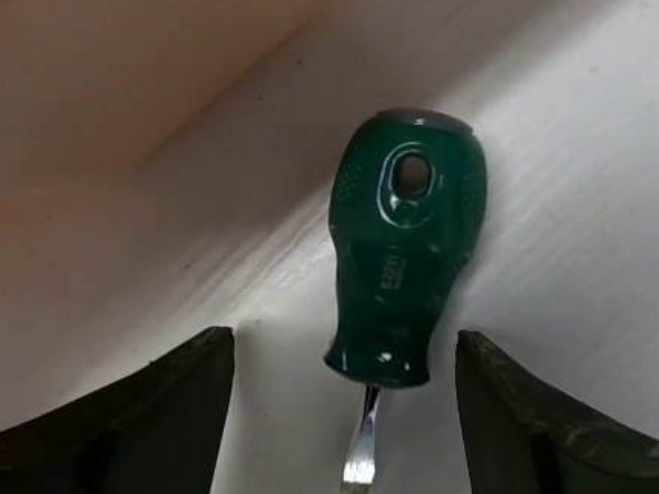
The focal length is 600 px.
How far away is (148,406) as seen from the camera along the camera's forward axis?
0.095 meters

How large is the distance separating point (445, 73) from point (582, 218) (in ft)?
0.161

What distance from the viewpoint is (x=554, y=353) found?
5.77 inches

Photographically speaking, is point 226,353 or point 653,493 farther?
point 226,353

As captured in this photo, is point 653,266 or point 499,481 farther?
point 653,266

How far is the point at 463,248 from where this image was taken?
12.7cm

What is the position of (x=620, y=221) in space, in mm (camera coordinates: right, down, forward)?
(72, -6, 143)

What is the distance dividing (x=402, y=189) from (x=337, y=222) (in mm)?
18

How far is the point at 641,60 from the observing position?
14.1cm

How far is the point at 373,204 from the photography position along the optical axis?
0.407ft

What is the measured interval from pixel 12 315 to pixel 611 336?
15.9 cm

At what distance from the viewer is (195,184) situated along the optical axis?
0.520 feet

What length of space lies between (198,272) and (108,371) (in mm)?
38

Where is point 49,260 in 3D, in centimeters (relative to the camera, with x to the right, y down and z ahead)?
(-7.6, 0.4, 16.5)

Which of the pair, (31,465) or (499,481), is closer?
(31,465)

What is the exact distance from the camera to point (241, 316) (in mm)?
158

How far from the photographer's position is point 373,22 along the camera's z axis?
15.0 centimetres

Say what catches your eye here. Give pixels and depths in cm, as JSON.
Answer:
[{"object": "stubby green-handled screwdriver", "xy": [405, 256], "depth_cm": 12.4}]
